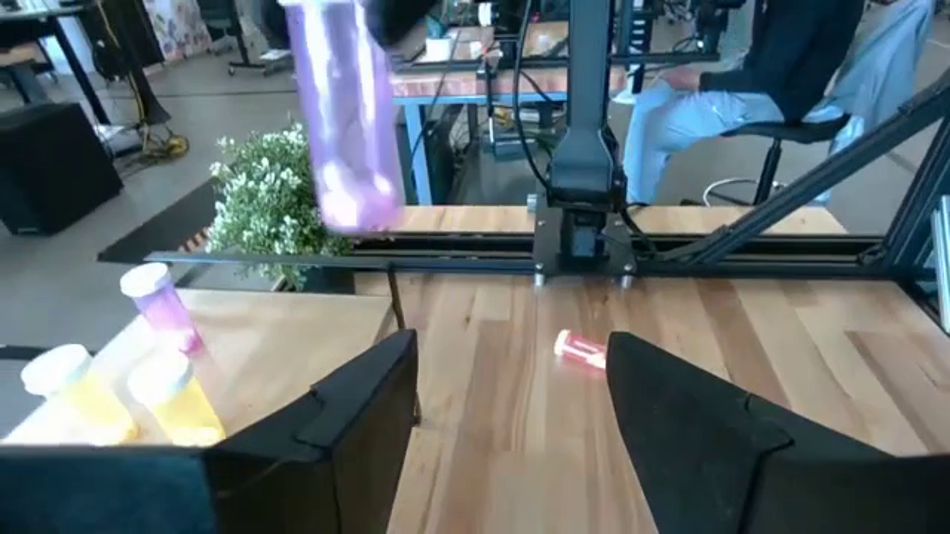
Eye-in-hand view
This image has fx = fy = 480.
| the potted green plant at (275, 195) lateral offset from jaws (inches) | left: 8 |
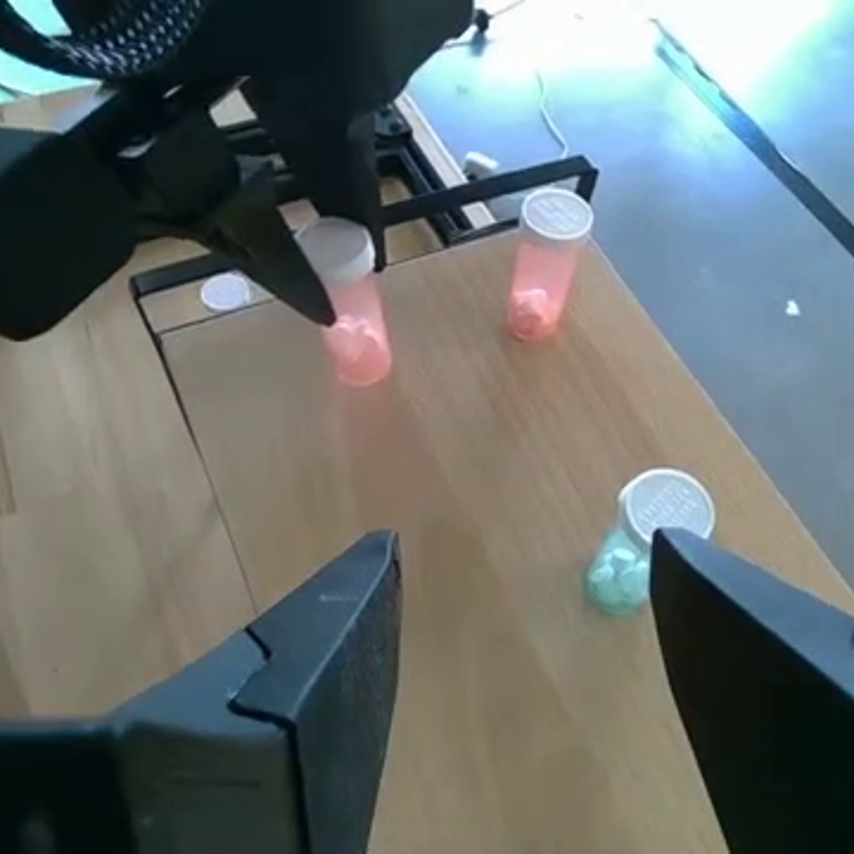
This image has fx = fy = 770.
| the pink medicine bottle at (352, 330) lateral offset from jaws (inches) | left: 2 |
